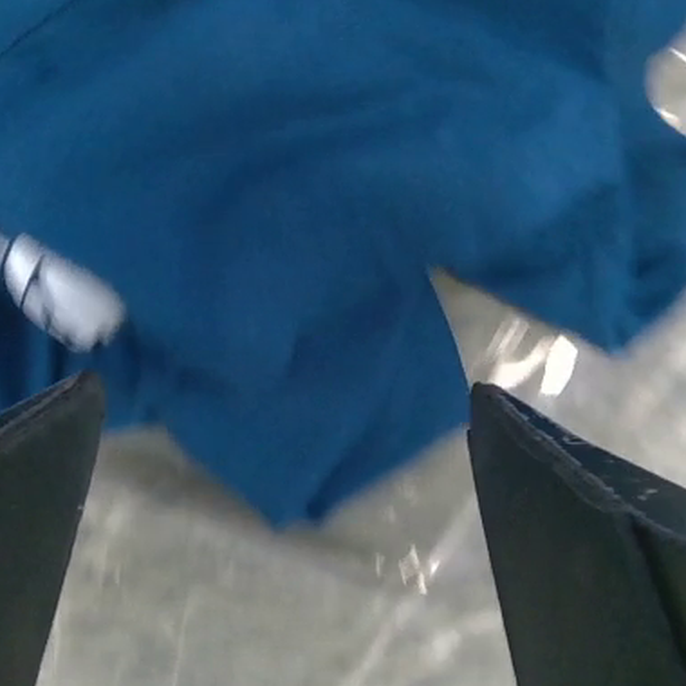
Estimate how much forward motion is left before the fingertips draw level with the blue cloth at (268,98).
85 mm
